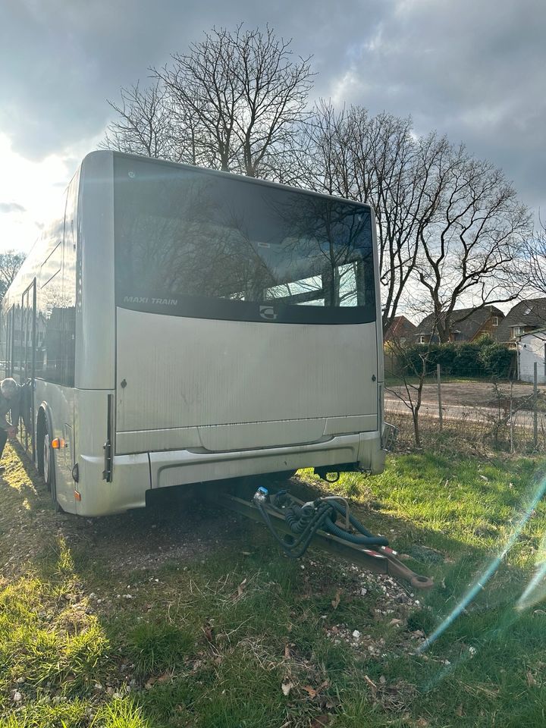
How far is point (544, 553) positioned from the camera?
14.3ft

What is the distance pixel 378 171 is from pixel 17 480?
2715 cm

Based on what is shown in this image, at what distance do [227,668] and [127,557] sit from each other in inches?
71.7

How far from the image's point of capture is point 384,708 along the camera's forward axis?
8.27 feet

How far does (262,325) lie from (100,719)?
295cm

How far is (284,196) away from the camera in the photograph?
470 centimetres

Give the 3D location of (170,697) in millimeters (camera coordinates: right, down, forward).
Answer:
(-533, 1730, 2623)

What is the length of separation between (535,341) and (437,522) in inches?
1460

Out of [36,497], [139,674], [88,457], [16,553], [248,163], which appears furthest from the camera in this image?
[248,163]

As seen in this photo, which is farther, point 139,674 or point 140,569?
point 140,569

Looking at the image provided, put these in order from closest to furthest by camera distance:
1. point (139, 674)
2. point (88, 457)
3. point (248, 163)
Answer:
point (139, 674), point (88, 457), point (248, 163)

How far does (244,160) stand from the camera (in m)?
17.3

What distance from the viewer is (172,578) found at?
13.0ft

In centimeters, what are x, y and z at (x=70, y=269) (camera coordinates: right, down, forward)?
(-167, -78, 417)

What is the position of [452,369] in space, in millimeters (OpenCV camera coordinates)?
(4179, 133, 11773)

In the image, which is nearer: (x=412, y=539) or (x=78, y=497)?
(x=78, y=497)

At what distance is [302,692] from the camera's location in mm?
2658

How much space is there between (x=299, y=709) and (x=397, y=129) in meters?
30.0

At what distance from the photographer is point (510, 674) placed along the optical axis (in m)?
2.75

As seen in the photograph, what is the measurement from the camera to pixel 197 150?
17297mm

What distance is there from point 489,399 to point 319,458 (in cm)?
629

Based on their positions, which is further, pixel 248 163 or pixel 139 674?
pixel 248 163

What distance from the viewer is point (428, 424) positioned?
1021cm
